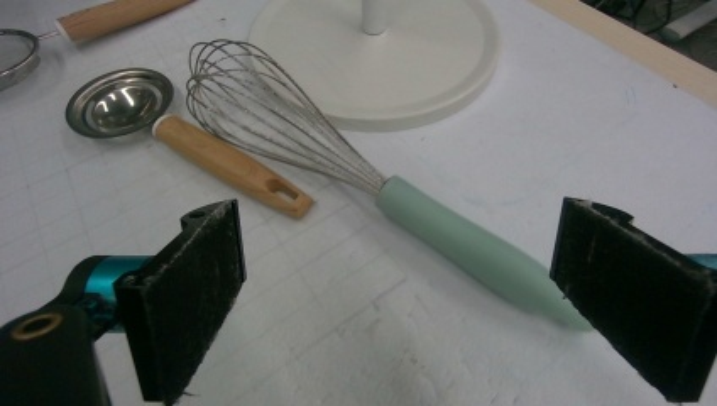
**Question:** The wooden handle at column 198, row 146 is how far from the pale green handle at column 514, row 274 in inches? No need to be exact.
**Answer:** 8

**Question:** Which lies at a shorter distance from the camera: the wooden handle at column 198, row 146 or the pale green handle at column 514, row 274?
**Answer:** pale green handle

